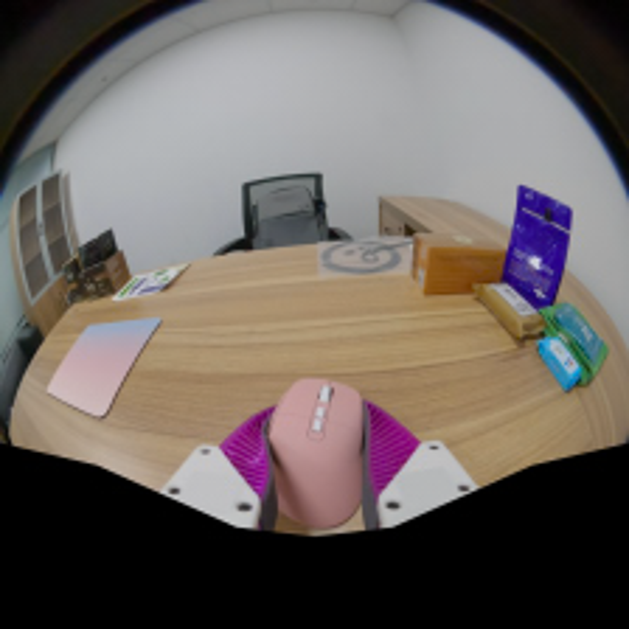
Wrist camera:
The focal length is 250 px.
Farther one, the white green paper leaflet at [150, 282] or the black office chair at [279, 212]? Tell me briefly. The black office chair is the farther one.
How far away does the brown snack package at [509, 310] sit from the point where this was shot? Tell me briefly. It's about 24.1 centimeters away.
